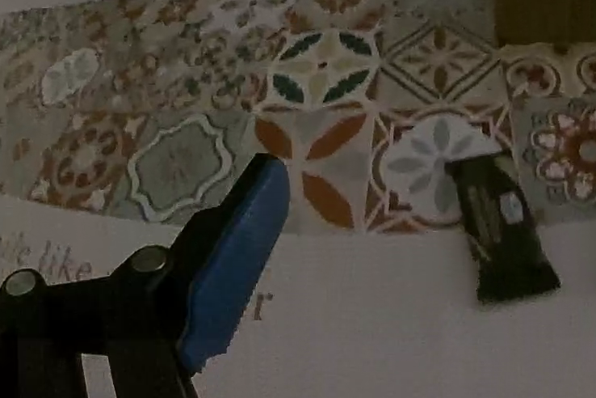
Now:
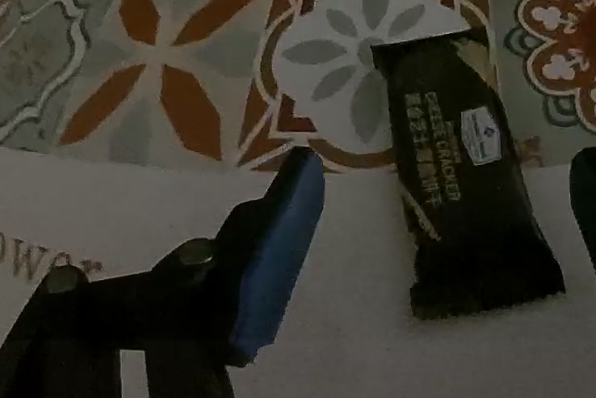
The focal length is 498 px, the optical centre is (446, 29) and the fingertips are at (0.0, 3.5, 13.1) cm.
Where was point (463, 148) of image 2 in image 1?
[501, 215]
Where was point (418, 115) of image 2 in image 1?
[475, 199]
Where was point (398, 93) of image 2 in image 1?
[462, 187]
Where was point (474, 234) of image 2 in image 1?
[510, 259]
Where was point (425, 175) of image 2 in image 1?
[481, 231]
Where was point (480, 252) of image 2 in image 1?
[513, 269]
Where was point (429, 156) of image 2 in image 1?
[483, 221]
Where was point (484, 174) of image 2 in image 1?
[514, 229]
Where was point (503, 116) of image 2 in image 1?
[523, 197]
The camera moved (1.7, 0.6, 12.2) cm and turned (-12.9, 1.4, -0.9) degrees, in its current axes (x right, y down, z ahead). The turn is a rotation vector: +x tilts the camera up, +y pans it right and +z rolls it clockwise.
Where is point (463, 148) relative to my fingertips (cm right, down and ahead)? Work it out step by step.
In image 1: (501, 215)
Lens distortion: too large to triangulate
Estimated depth ≈ 14.0 cm
Right of the camera = (x - centre x) * depth / focal length = (463 - 446) * 14.0 / 498 = 0.5 cm
Down from the camera = (y - centre y) * depth / focal length = (148 - 29) * 14.0 / 498 = 3.3 cm
From the fingertips = (right, down, depth) - fingertips = (0.5, 3.3, 14.0) - (0.0, 3.5, 13.1) = (0.5, -0.2, 0.9) cm
Between the fingers? maybe
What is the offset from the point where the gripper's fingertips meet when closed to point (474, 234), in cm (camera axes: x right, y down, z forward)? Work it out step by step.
In image 1: (510, 259)
Lens distortion: too large to triangulate
Estimated depth ≈ 12.5 cm
Right of the camera ≈ 0.8 cm
Down from the camera ≈ 5.5 cm
From the fingertips = (right, down, depth) - fingertips = (0.8, 5.5, 12.5) - (0.0, 3.5, 13.1) = (0.8, 2.0, -0.6) cm
Between the fingers? maybe
